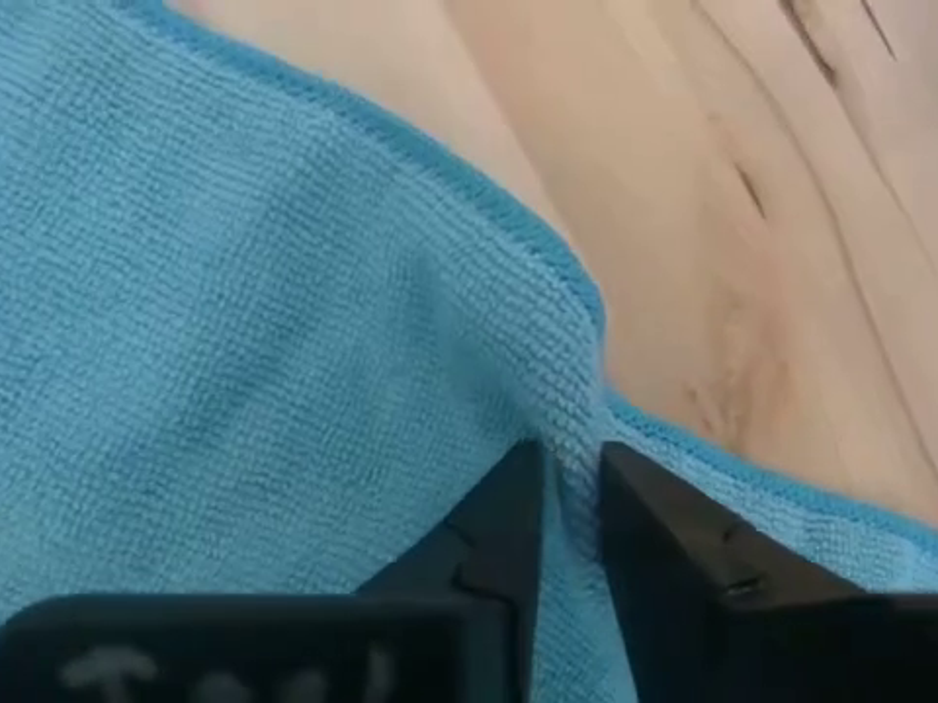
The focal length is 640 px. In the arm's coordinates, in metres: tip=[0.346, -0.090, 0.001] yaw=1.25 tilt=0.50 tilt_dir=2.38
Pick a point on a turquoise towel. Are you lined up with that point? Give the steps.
Turquoise towel: at (239, 323)
Going straight down, the gripper lands at: (569, 462)
Offset right in the image ≈ -0.056 m
Offset up in the image ≈ 0.023 m
Image right, in the arm's axes = (cos(yaw), sin(yaw)) = (cos(1.25), sin(1.25)) = (0.315, 0.949)
Image up, in the arm's axes = (-sin(yaw), cos(yaw)) = (-0.949, 0.315)
Move = offset right * image right + offset up * image up = -0.056 * (0.315, 0.949) + 0.023 * (-0.949, 0.315) = (-0.039, -0.046) m
Target = tip + move = (0.346, -0.090) + (-0.039, -0.046) = (0.307, -0.136) m
Length of the move = sqrt((-0.039)^2 + (-0.046)^2) = 0.060 m
Lined up (within 0.02 m)? 0.060 >= 0.02, so no
